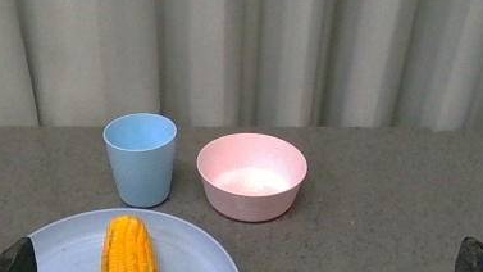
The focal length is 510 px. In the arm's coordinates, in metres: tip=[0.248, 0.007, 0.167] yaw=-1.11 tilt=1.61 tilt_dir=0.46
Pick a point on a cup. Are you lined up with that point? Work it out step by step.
Cup: at (146, 184)
Going straight down, the gripper lands: below the picture
Error right in the picture: about -0.065 m
Error up in the picture: about 0.376 m
Picture right, in the arm's axes = (cos(yaw), sin(yaw)) = (cos(-1.11), sin(-1.11)) = (0.445, -0.896)
Picture up, in the arm's axes = (-sin(yaw), cos(yaw)) = (0.896, 0.445)
Move = error right * picture right + error up * picture up = -0.065 * (0.445, -0.896) + 0.376 * (0.896, 0.445) = (0.308, 0.226) m
Target = tip + move = (0.248, 0.007) + (0.308, 0.226) = (0.556, 0.233) m
Distance to move = sqrt(0.308^2 + 0.226^2) = 0.382 m
Lined up (within 0.02 m)? 0.382 >= 0.02, so no
